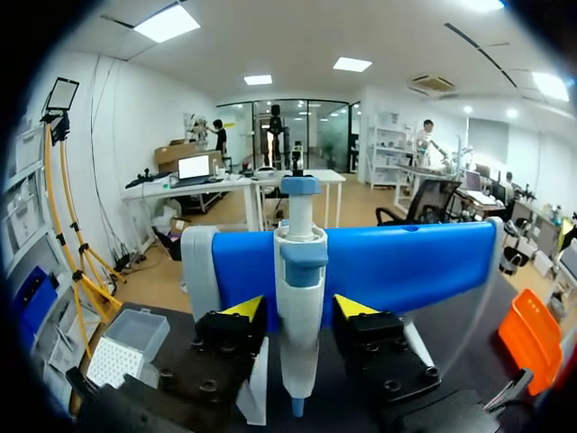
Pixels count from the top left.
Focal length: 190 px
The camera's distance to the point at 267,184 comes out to 1.48 m.
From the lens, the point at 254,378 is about 0.22 m away.
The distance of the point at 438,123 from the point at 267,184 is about 5.18 m.
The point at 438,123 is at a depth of 3.57 m.
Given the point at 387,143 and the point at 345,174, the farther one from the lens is the point at 345,174.
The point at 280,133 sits 2.71 m from the camera.
